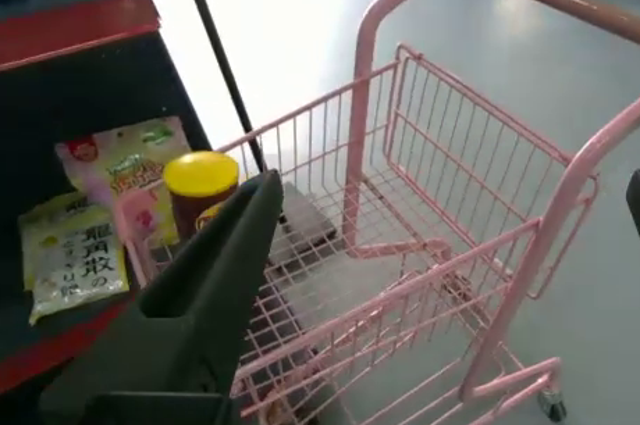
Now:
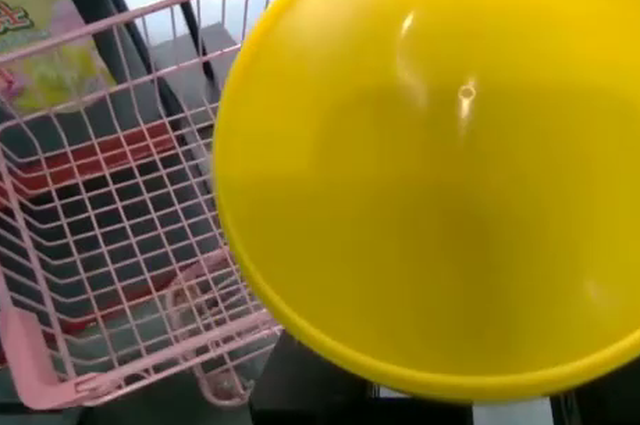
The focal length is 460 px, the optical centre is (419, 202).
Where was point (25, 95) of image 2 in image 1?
[158, 229]
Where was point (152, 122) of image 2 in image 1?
hidden
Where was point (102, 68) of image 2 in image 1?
hidden
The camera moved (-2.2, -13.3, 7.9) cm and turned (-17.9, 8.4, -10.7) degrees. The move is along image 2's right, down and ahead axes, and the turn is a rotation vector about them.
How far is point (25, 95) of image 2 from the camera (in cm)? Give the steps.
Match in image 1: (158, 229)
Lens distortion: small
With the camera's turn undone = (158, 229) rotated by (17.9, -8.4, 10.7) degrees = (57, 13)
Parallax in y = 13 - 95 = -82 px
Pixels from centre = 13 - 202 = -189 px
Depth = (focal length * move down - pixels from centre * move ahead) / parallax = (460 * (-13.3) - (-189) * 7.9) / (-82) = (-6118 - (-1493.1)) / (-82) = -4624.9 / (-82) = 56.4 cm
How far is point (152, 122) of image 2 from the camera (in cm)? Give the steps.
Match in image 1: hidden, so can't triangulate
Depth: about 63.8 cm
